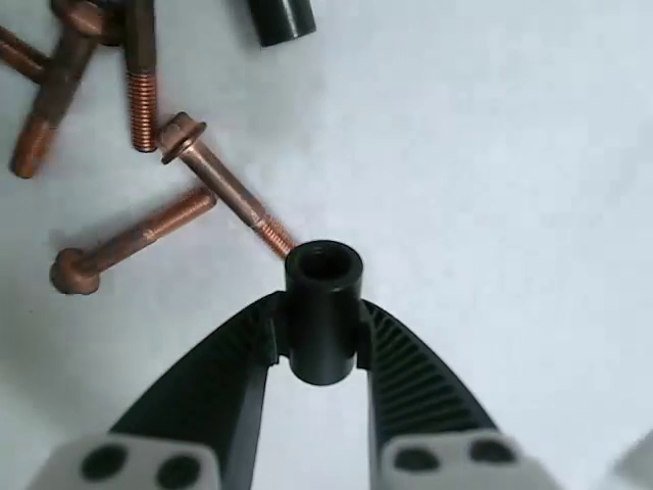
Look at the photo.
please estimate depth for the copper-coloured flanged bolt seen at (220, 185) 163 millimeters
Could you estimate how far the point at (318, 414) is from the camera? 228 millimeters
The point at (396, 429) is how far from the point at (318, 414)? 154 millimeters
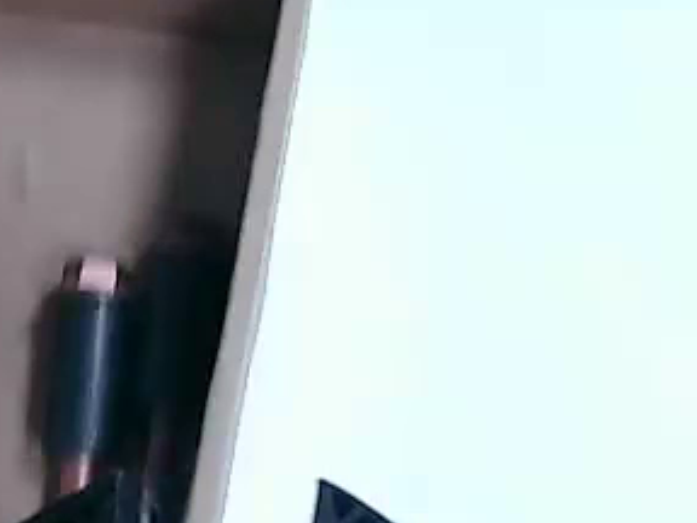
please estimate depth for the point at (156, 30) 273 millimeters
Could you estimate how far the point at (25, 427) is from the camera? 244 millimeters
The point at (25, 427) is how far from the point at (603, 124)? 156 millimeters
